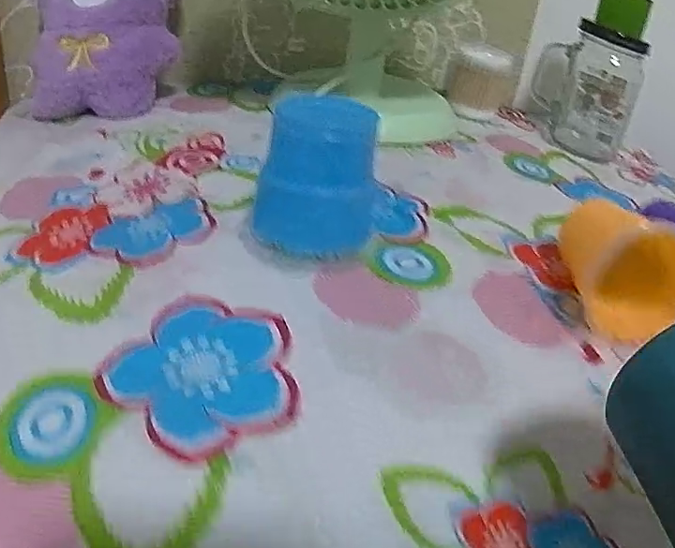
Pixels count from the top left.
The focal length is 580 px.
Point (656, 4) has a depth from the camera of 0.591 meters.
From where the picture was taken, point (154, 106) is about 0.519 meters away.
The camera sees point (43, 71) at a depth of 0.460 meters.
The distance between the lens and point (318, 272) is 0.307 meters.
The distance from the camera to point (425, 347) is 0.267 meters.
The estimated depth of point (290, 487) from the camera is 0.194 meters.
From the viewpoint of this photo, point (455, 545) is 0.181 meters away.
